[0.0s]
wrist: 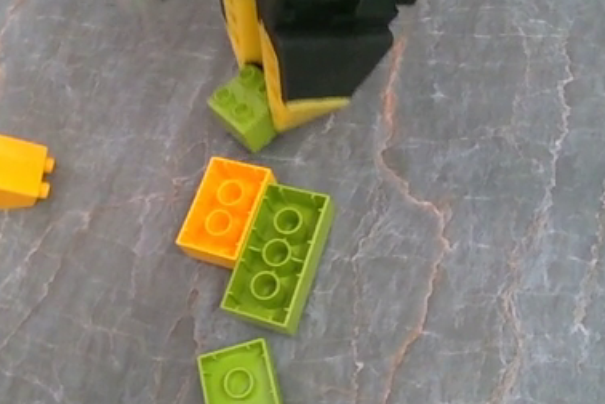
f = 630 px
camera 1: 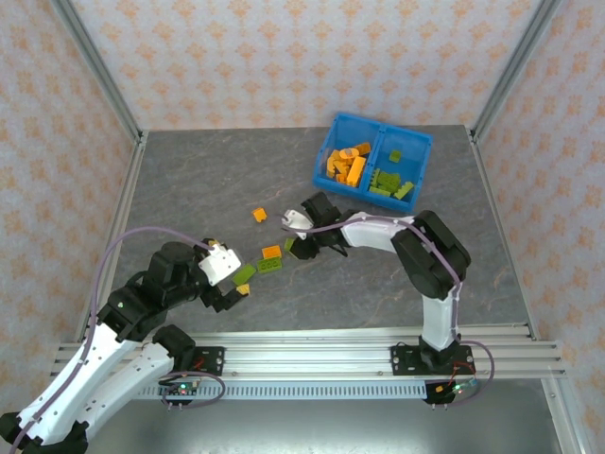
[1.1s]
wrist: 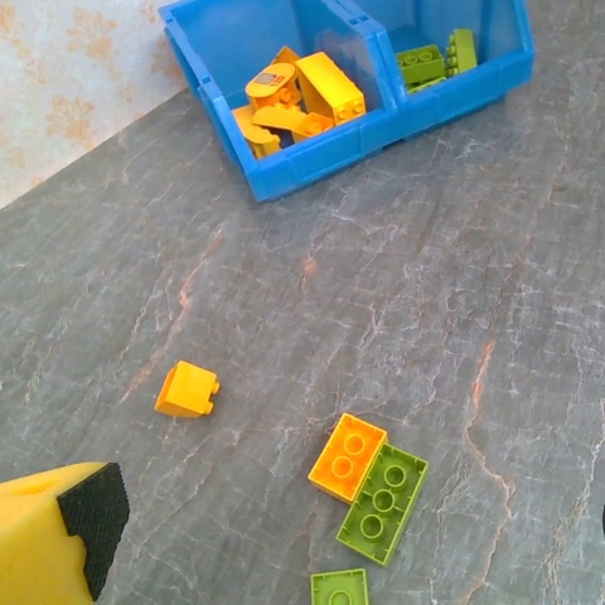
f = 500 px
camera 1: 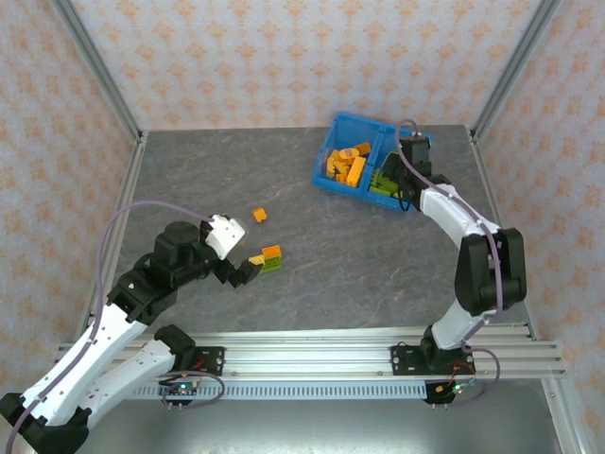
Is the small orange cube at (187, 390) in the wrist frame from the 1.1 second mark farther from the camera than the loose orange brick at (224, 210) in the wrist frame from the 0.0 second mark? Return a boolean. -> True
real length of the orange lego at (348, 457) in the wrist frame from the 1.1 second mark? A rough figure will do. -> Approx. 49 millimetres.
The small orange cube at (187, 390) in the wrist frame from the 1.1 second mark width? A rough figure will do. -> Approx. 38 millimetres.
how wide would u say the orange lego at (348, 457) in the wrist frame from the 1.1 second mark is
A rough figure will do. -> Approx. 33 millimetres.
